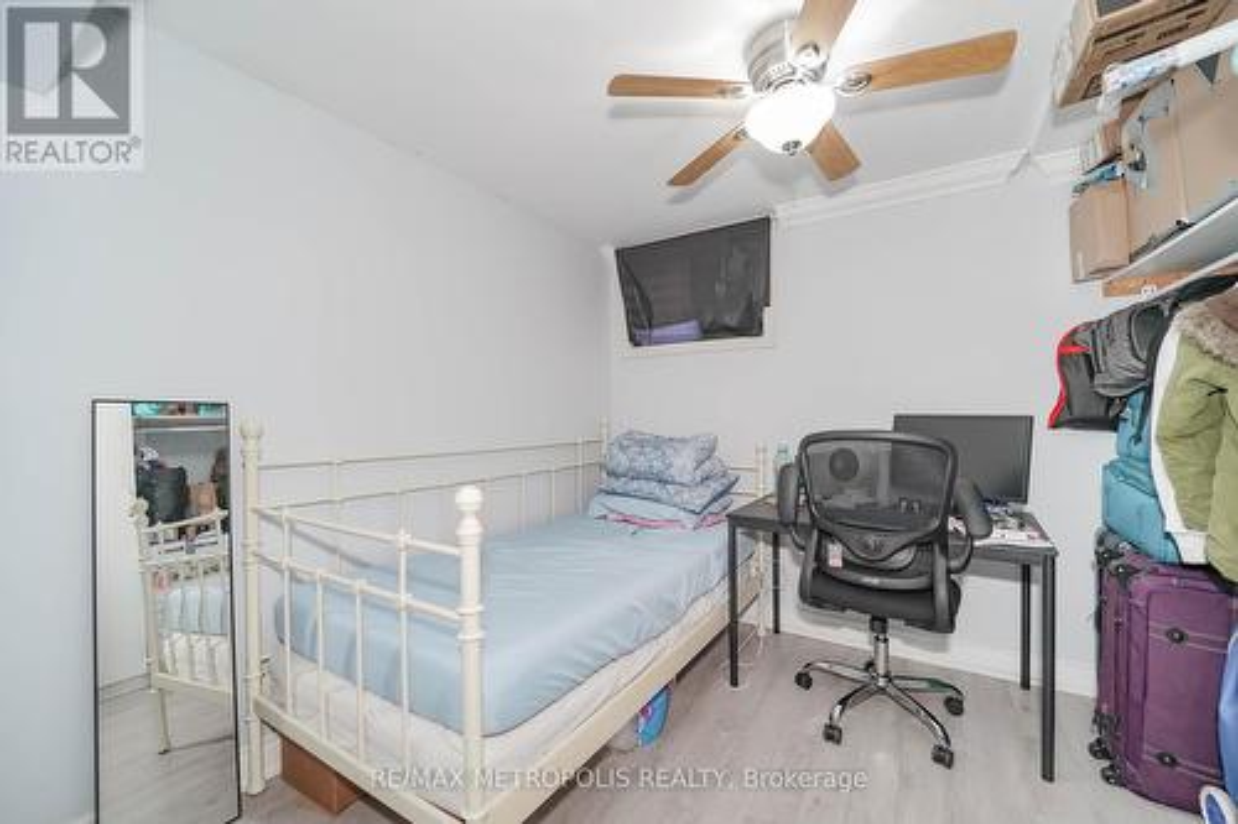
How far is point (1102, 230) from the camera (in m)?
1.925
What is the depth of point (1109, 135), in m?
1.913
